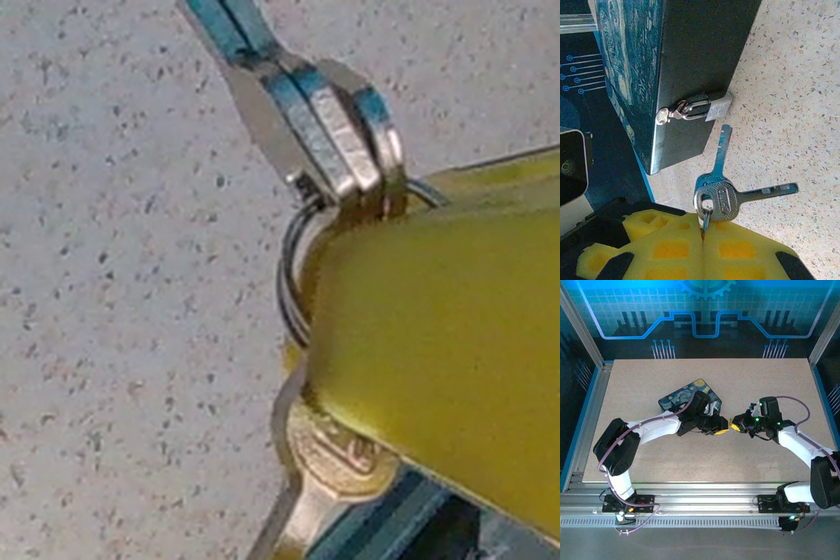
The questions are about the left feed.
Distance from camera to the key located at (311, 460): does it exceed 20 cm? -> No.
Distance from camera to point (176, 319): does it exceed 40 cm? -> No.
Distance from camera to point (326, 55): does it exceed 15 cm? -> Yes.
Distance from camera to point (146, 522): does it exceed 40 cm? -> No.
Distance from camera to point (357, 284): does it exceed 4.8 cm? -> Yes.
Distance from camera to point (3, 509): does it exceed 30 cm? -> No.
